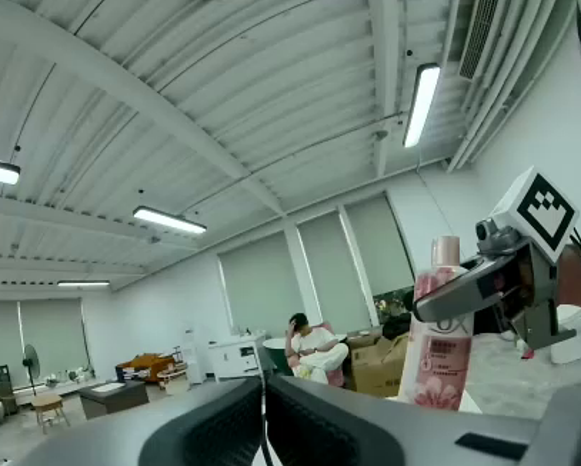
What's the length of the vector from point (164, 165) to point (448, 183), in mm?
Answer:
4122 millimetres
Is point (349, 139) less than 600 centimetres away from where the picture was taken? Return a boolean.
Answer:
True
